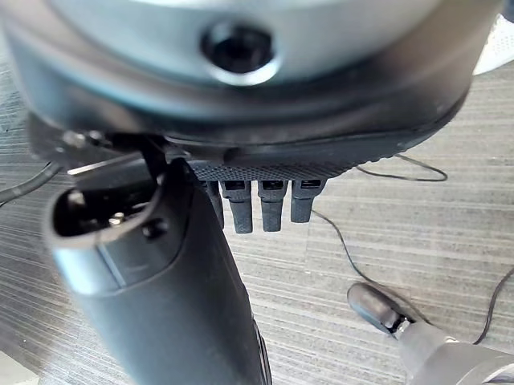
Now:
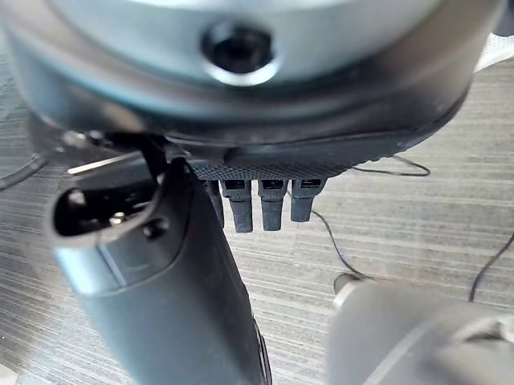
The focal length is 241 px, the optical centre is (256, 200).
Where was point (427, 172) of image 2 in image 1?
[444, 177]
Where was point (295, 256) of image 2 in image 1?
[306, 263]
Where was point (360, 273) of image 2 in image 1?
[373, 282]
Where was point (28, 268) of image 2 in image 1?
[46, 273]
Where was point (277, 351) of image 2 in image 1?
[289, 360]
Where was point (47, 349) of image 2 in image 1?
[66, 352]
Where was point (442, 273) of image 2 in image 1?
[460, 282]
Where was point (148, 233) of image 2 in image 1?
on the gripper
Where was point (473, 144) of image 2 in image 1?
[493, 146]
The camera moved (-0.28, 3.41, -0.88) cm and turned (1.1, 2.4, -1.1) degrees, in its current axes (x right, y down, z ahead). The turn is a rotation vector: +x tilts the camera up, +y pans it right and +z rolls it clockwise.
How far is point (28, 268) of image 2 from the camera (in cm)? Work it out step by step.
Same point in image 1: (46, 273)
Lens distortion: small
Corrected for the turn = (46, 273) rotated by (-1.1, -2.4, 1.1) degrees = (25, 277)
Disparity in y = 277 - 268 = 9 px, too small to triangulate
Estimated depth ≈ 103.6 cm
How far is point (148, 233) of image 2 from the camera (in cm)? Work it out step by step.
Same point in image 1: it moves with the camera, so can't triangulate
Estimated depth ≈ 4.7 cm
